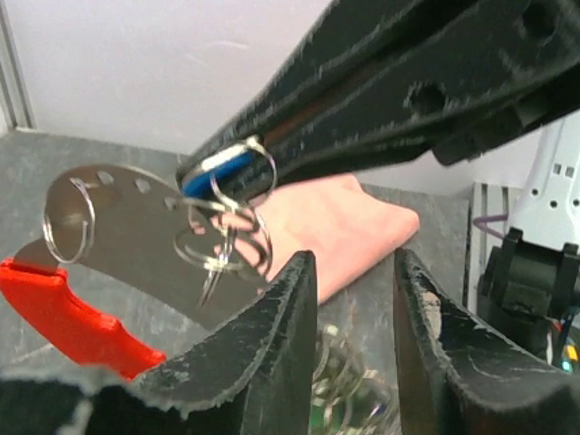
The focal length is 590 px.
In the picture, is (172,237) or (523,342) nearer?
(172,237)

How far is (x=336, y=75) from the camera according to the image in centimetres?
14.5

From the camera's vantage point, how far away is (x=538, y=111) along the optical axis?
0.505 feet

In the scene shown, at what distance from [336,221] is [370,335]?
167mm

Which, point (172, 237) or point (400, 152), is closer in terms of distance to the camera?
point (172, 237)

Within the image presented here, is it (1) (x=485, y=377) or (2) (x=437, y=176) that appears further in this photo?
(2) (x=437, y=176)

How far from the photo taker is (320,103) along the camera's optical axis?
15.1 centimetres

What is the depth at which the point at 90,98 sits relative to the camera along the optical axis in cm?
93.4

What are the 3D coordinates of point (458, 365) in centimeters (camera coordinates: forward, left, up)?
(7.7, -2.3, -2.0)

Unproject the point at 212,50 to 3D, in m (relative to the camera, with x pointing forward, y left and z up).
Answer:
(0.830, 0.106, 0.234)

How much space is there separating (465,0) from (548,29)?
2.3 cm

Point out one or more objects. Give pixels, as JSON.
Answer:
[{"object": "strap", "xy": [69, 319]}, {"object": "rings", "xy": [218, 237]}]

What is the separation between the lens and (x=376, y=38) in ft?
0.445

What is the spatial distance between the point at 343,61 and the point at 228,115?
756mm

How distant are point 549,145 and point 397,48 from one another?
0.378 m

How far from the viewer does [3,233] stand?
0.740 metres

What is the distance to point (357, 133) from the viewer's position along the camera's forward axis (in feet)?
0.480

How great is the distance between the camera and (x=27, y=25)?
2.924 ft
